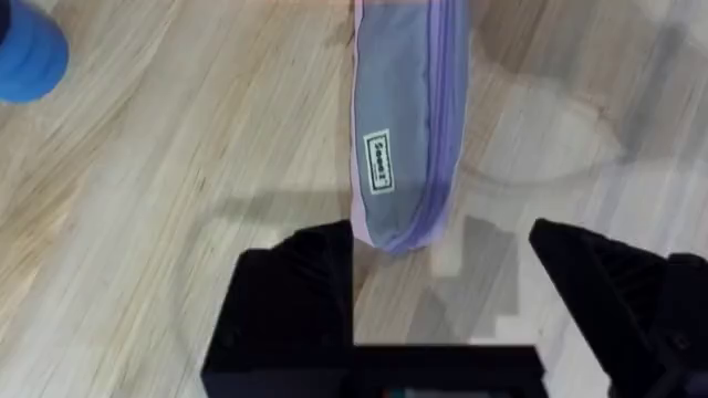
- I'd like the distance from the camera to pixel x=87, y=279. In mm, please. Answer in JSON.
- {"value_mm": 305}
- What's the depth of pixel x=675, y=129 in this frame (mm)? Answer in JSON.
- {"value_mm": 328}
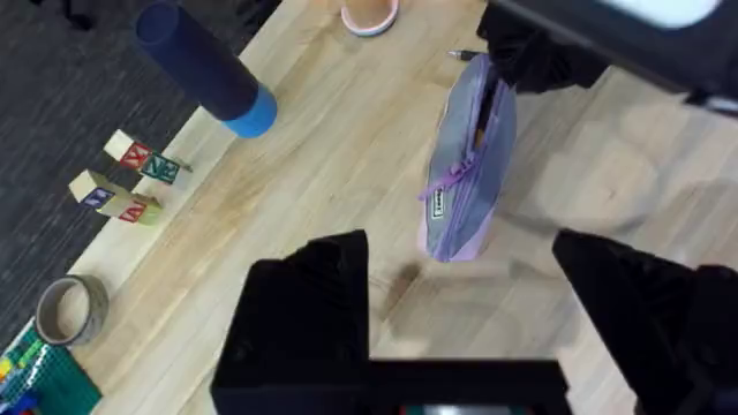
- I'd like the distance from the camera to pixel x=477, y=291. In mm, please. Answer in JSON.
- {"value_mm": 472}
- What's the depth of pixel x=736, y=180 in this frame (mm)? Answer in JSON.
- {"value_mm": 439}
